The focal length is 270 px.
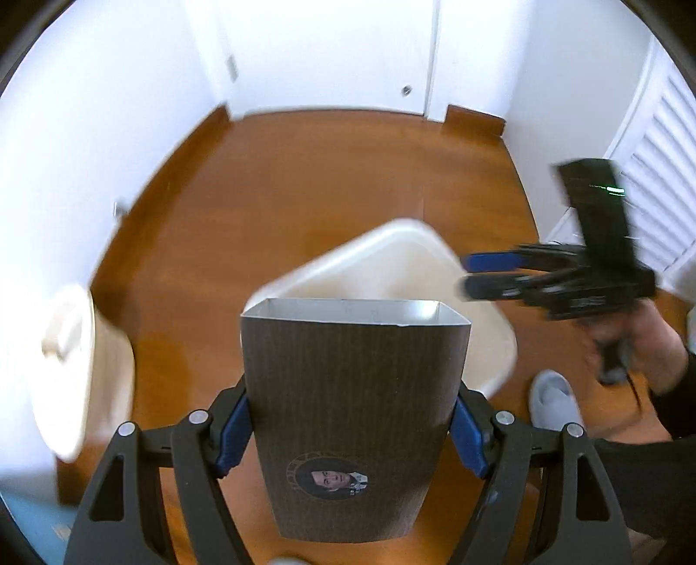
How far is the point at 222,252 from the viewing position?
671 millimetres

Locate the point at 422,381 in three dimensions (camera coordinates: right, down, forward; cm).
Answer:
(2.5, 2.9, 8.2)

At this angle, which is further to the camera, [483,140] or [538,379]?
[483,140]

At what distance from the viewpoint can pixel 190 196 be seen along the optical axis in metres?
0.796

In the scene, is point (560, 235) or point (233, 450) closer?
point (233, 450)

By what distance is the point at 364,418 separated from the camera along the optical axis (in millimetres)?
85

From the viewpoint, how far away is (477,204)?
2.307ft

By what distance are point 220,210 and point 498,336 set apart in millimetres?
810

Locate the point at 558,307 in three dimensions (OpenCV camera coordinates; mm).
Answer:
(162, 10, 157)

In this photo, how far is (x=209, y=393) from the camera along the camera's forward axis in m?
0.507

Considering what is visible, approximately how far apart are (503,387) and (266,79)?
1.324 m

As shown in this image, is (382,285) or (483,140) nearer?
(382,285)

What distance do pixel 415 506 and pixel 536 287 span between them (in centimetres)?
17.2

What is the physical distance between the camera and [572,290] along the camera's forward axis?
14.7cm

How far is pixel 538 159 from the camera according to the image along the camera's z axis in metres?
0.600

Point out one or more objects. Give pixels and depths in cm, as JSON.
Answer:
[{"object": "white bin", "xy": [418, 244], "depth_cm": 34.8}, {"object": "paper cup", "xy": [355, 417], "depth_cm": 8.5}]

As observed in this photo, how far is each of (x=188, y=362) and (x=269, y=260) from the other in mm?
324

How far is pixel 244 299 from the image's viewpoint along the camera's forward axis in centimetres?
60.5
